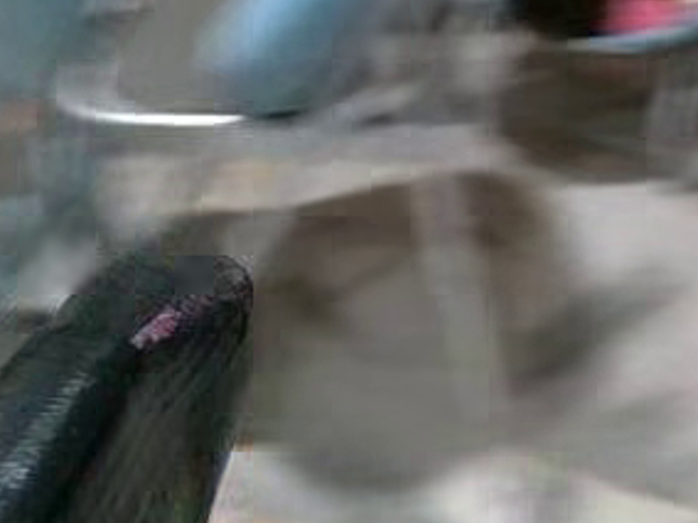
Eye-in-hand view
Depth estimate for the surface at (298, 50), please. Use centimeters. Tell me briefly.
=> From where the picture was taken, the surface at (298, 50) is about 85.1 centimeters away.
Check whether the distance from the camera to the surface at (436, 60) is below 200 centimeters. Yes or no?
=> yes
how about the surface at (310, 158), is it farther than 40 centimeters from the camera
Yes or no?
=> yes
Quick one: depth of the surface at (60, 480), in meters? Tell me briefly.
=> Relative to the camera, the surface at (60, 480) sits at a depth of 0.065 meters.
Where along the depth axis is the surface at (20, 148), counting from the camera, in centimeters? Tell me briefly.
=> The distance from the camera to the surface at (20, 148) is 93.5 centimeters.
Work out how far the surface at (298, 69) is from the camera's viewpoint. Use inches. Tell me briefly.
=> From the lens, the surface at (298, 69) is about 34.0 inches away.
